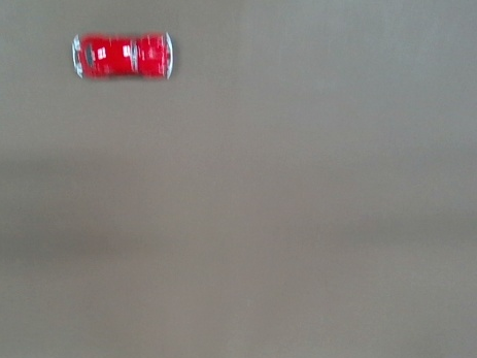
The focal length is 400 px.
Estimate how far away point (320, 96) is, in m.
0.494
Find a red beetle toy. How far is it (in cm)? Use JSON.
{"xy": [124, 56], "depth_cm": 45.7}
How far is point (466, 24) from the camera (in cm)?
46.0
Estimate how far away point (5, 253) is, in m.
0.582
